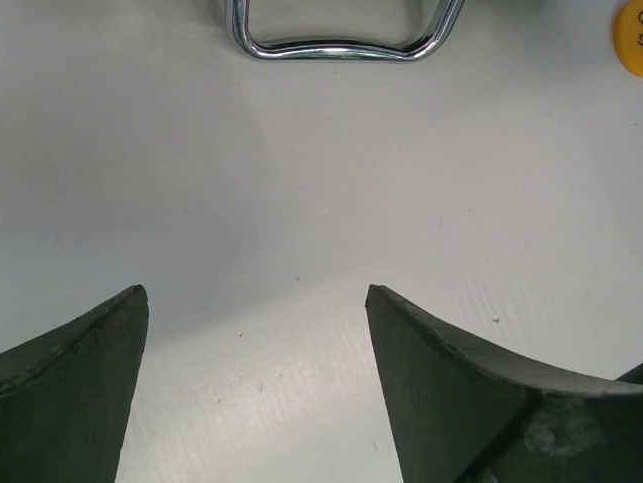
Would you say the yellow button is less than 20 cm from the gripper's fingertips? No.
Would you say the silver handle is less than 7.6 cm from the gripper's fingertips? No.
